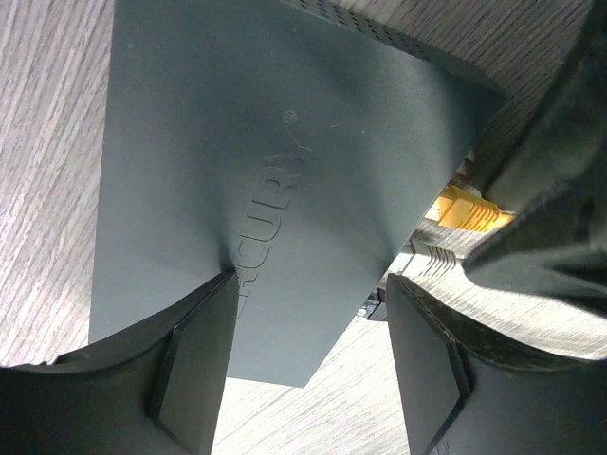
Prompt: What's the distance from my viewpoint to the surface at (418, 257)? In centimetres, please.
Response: 15.9

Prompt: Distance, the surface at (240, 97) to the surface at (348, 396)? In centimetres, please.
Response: 21.6

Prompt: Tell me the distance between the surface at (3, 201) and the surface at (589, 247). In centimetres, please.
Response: 18.5

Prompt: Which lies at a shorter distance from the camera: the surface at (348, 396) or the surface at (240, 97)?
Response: surface at (240, 97)

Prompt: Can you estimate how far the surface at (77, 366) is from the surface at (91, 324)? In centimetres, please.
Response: 11.1

